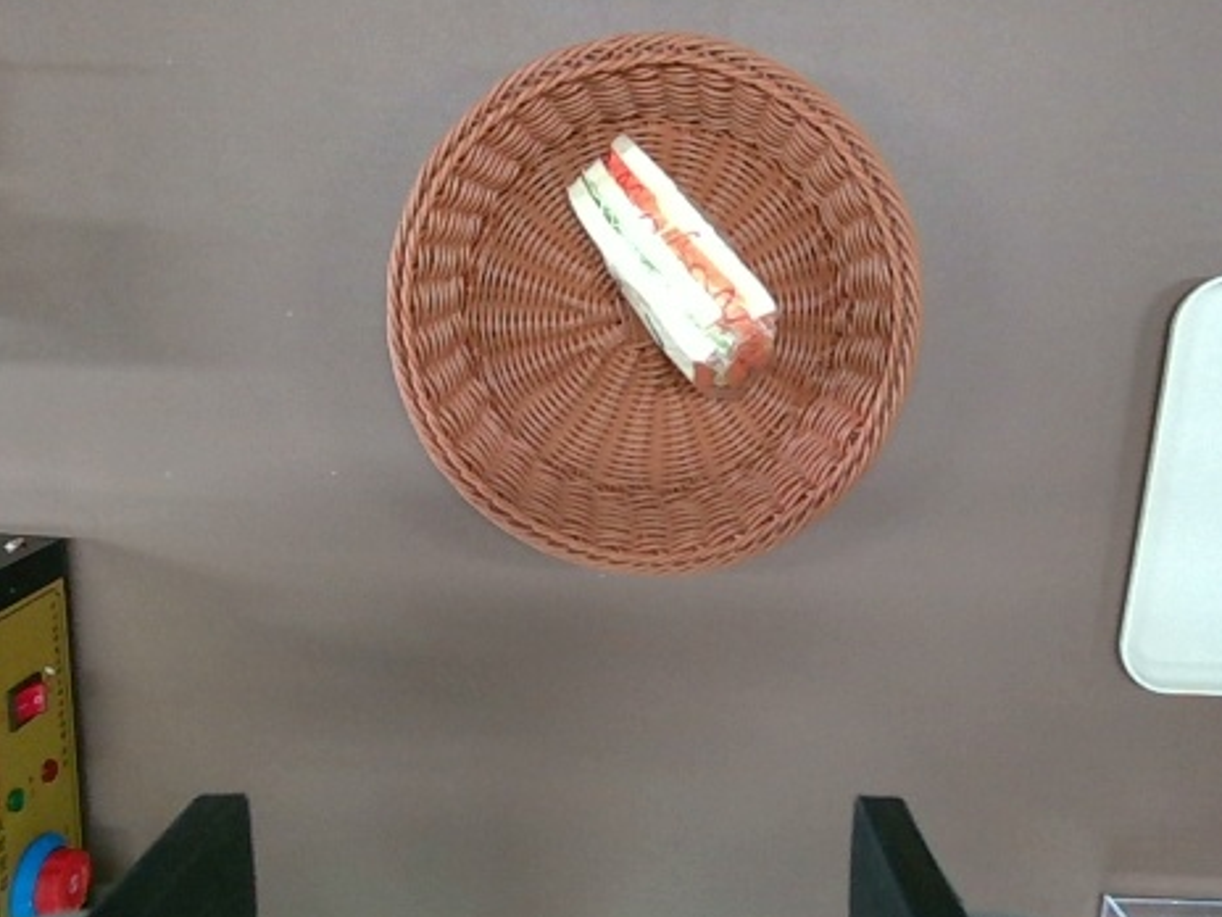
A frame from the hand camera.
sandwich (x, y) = (670, 264)
